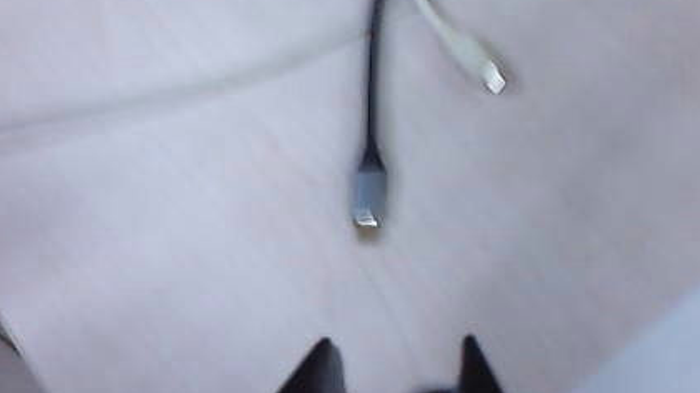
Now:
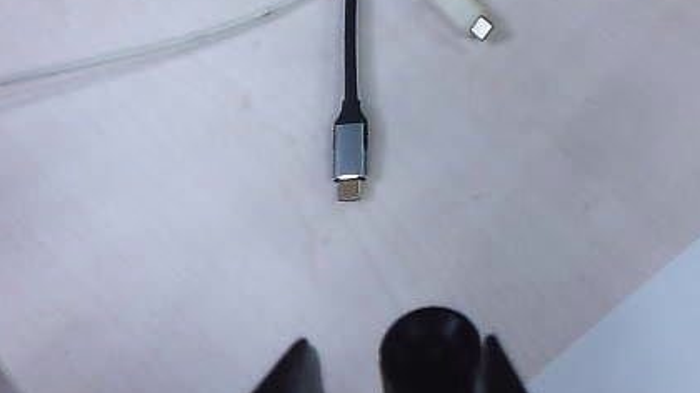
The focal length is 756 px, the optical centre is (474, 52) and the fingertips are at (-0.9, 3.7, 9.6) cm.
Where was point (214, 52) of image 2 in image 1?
[244, 93]
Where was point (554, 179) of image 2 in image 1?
[557, 228]
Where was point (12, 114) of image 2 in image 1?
[57, 148]
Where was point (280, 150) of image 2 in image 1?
[302, 190]
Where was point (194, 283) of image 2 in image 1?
[217, 311]
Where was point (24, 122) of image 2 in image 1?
[67, 155]
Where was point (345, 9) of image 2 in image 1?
[369, 59]
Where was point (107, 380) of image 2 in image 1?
out of view
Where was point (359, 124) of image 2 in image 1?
[377, 171]
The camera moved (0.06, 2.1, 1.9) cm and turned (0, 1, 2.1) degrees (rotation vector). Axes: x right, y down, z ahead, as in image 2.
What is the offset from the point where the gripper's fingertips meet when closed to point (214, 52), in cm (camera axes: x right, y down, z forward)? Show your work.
In image 1: (244, 93)
Lens distortion: small
Corrected for the turn = (244, 93) rotated by (0, -1, -2.1) degrees = (231, 102)
Shift in y = 102 − 52 = 50 px
Pixels from centre = 102 − 52 = 50 px
Depth = (focal length × move down − pixels from centre × move ahead) / shift = (756 × 2.1 − 50 × 1.9) / 50 = (1587.6 − 95) / 50 = 1492.6 / 50 = 29.9 cm
Right of the camera = (x − centre x) × depth / focal length = (214 − 474) × 29.9 / 756 = -10.3 cm
Down from the camera = (y − centre y) × depth / focal length = (52 − 52) × 29.9 / 756 = 0.0 cm
From the fingertips = (right, down, depth) − fingertips = (-10.3, 0.0, 29.9) − (-0.9, 3.7, 9.6) = (-9.4, -3.7, 20.3) cm
Would closing now pinch that exact spot? no
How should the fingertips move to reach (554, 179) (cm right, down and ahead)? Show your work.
In image 1: (557, 228)
Lens distortion: small
Corrected for the turn = (557, 228) rotated by (0, -1, -2.1) degrees = (550, 225)
Shift in y = 225 − 179 = 46 px
Pixels from centre = 225 − 52 = 173 px
Depth = (focal length × move down − pixels from centre × move ahead) / shift = (756 × 2.1 − 173 × 1.9) / 46 = (1587.6 − 328.7) / 46 = 1258.9 / 46 = 27.4 cm
Right of the camera = (x − centre x) × depth / focal length = (554 − 474) × 27.4 / 756 = 2.9 cm
Down from the camera = (y − centre y) × depth / focal length = (179 − 52) × 27.4 / 756 = 4.6 cm
From the fingertips = (right, down, depth) − fingertips = (2.9, 4.6, 27.4) − (-0.9, 3.7, 9.6) = (3.8, 0.9, 17.8) cm
Would closing now pinch that exact spot? no
